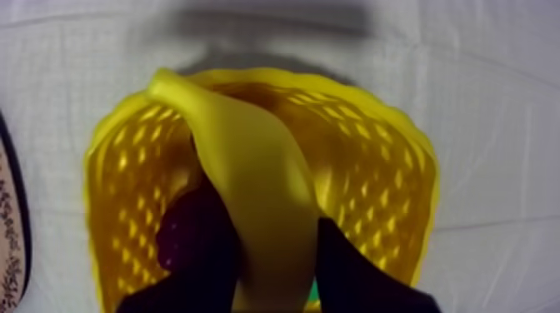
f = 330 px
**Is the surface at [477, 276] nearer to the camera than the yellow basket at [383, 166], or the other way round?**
the yellow basket at [383, 166]

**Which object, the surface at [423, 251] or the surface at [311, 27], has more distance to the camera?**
the surface at [311, 27]

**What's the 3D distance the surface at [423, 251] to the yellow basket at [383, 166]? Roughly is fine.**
61 mm

